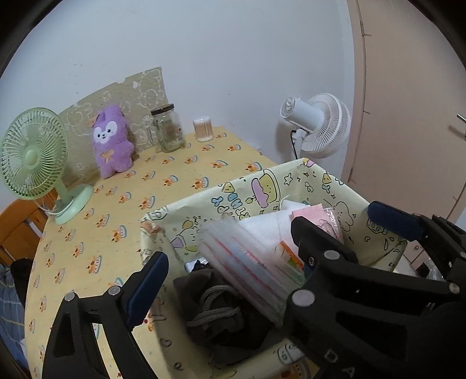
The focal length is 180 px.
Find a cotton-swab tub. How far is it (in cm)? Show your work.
Pixel: (204, 130)
Edges: (194, 131), (212, 127)
Apparent span = sqrt((212 - 194)^2 + (131 - 127)^2) = 18 px
Real span ≈ 5.3 cm
Depth = focal length * real span / apparent span = 180 * 5.3 / 18 = 53.0 cm
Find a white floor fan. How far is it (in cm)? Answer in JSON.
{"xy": [317, 125], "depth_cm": 58.6}
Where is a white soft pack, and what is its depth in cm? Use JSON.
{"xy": [262, 224], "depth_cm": 17.4}
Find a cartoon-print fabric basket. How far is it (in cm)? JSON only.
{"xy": [256, 187], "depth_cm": 18.3}
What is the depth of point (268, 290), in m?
0.115
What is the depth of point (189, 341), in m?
0.091
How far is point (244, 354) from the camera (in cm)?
12.3
